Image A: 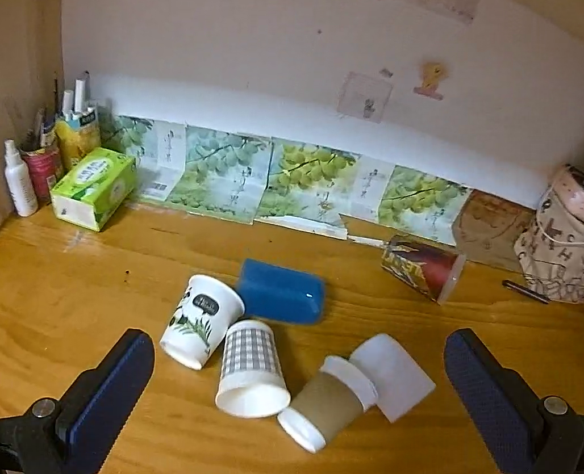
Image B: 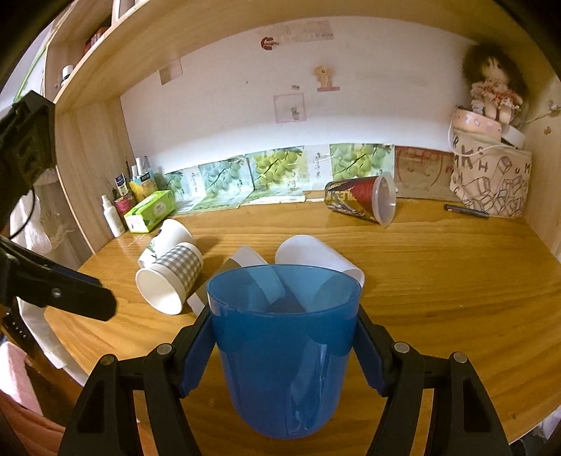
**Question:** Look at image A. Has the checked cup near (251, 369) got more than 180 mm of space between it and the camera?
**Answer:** yes

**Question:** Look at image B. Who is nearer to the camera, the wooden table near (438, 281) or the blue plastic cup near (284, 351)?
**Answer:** The blue plastic cup, I think.

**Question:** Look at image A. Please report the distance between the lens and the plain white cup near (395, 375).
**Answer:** Its depth is about 334 mm.

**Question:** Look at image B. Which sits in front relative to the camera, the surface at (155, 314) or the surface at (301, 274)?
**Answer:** It's the surface at (301, 274).

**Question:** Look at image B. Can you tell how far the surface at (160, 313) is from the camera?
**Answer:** I'd say 246 mm.

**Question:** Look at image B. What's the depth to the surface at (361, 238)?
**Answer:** I'd estimate 313 mm.

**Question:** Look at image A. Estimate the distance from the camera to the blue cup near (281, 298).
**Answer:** About 397 mm.

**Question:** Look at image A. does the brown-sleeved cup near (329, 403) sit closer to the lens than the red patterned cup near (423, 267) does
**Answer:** yes

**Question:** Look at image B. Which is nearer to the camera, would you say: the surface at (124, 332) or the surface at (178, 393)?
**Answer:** The closer one is the surface at (178, 393).

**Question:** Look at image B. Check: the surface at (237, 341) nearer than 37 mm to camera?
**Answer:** no

